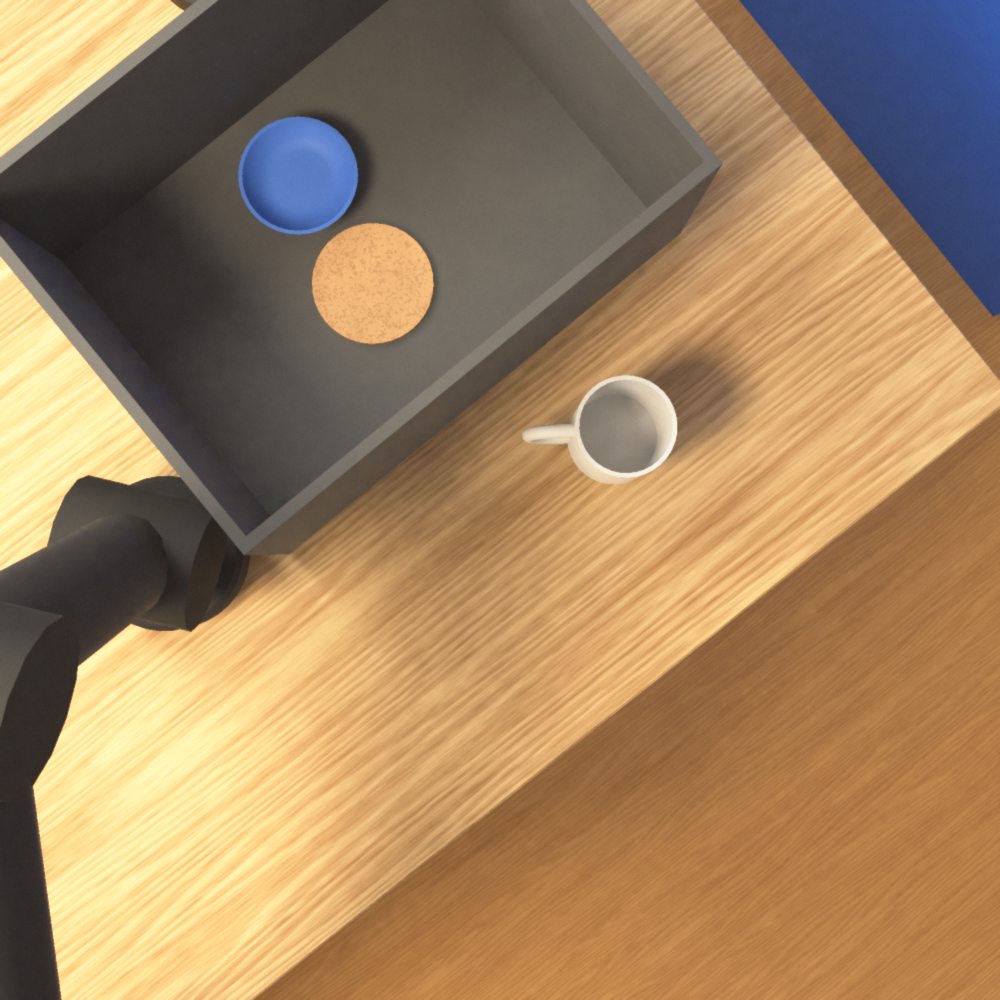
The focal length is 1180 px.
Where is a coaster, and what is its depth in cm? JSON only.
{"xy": [372, 283], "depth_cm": 92.8}
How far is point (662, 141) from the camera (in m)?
0.808
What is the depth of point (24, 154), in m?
0.766
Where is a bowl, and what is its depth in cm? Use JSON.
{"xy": [298, 175], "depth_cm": 93.1}
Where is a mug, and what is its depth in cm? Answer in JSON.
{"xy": [616, 430], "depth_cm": 92.8}
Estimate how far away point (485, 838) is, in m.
1.569
